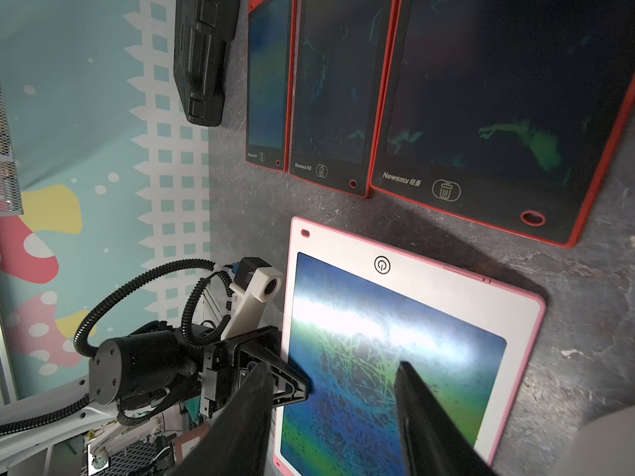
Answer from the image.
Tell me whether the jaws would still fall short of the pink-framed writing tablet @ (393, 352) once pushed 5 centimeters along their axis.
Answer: yes
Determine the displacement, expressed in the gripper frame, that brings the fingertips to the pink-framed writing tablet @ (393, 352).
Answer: right by 1.7 inches, down by 3.0 inches, forward by 3.1 inches
